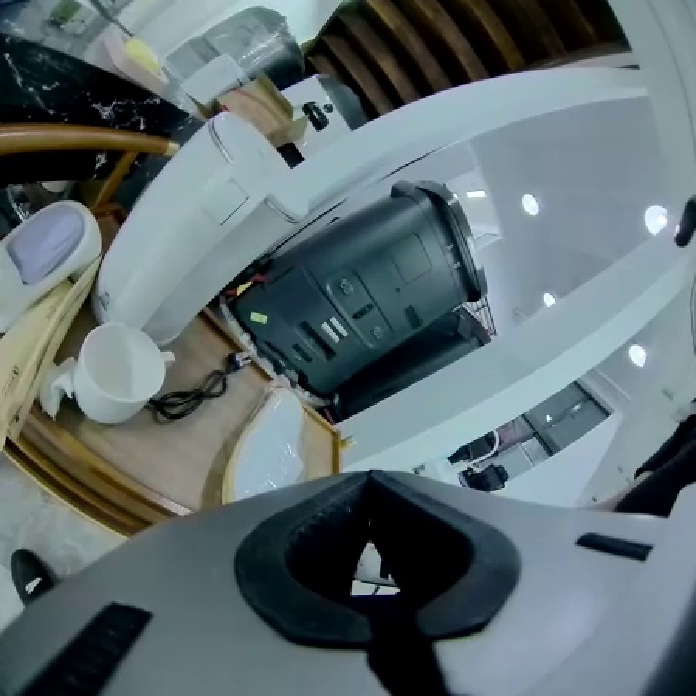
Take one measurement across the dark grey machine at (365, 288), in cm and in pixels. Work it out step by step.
Real size ~ 55.0 cm
Opposite edges: (327, 228), (401, 344)
Size in pixels = sqrt((401 - 327)**2 + (344 - 228)**2) = 138 px
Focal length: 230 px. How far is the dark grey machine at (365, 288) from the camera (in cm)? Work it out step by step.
Depth = focal length * real size / size in pixels = 230 * 55.0 / 138 = 91.7 cm
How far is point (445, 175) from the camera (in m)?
1.591
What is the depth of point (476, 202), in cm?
374.5
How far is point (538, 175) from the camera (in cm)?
294.1
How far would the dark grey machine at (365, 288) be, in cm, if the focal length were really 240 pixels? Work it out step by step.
Depth = focal length * real size / size in pixels = 240 * 55.0 / 138 = 95.7 cm
